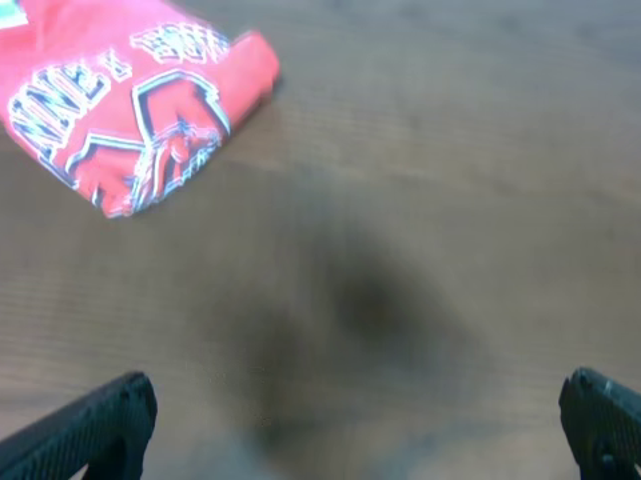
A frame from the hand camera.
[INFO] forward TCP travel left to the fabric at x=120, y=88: 26.3 cm
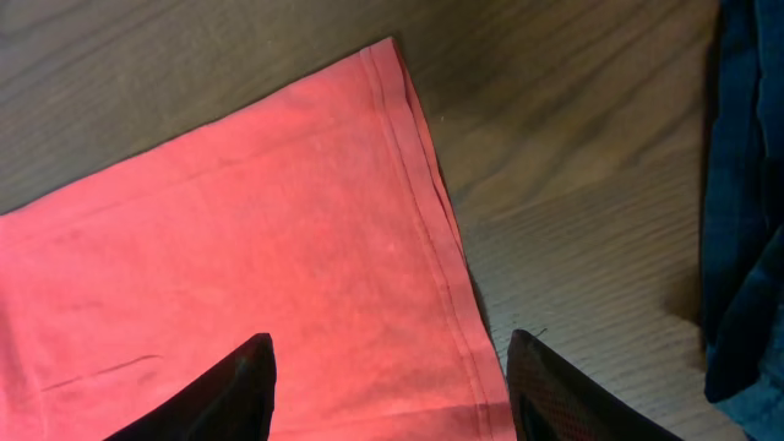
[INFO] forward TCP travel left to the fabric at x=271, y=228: 14.0 cm
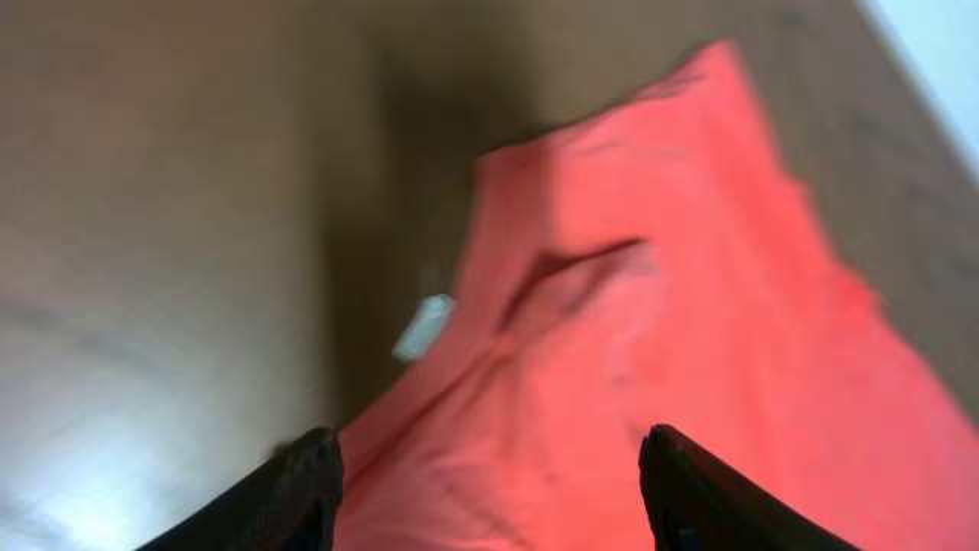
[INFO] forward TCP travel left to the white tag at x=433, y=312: 14.9 cm
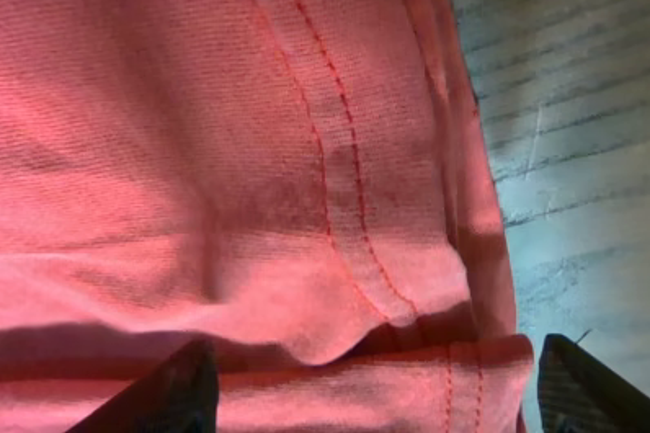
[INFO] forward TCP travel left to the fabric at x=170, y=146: 1.1 cm
